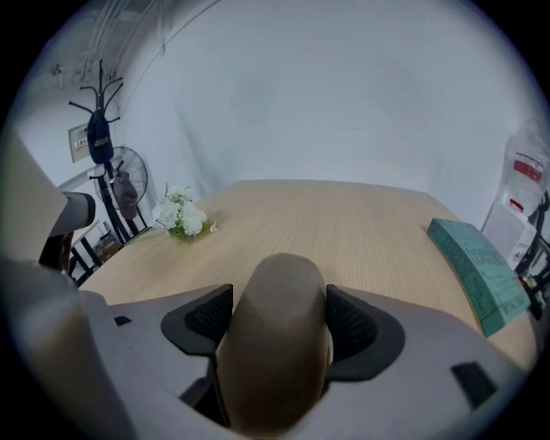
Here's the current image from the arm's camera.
Query: For this image, is the surface at <253, 259> less than 20 inches away from the camera?
Result: Yes
Query: From the camera, how far is the surface at <391, 229>?
Result: Depth: 9.8 inches.
Query: Could you estimate how far the surface at <331, 210> is from the camera?
Result: Depth: 13.7 inches.
Query: Taking depth into account, what's the distance between the surface at <372, 208> and the surface at <331, 210>?
Result: Roughly 5.3 inches in a straight line.
Query: Which of the surface at <367, 139> or the surface at <388, 205> is the shorter distance from the camera?
Result: Looks like the surface at <388, 205>.
Query: Give the depth of the surface at <307, 175> relative to the camera.
Result: Somewhere near 25.8 inches.
Query: How much distance separates the camera from the surface at <372, 208>?
Result: 13.5 inches, roughly.
Query: Now find how far the surface at <388, 205> is from the surface at <391, 229>.
Result: Around 6.1 inches.
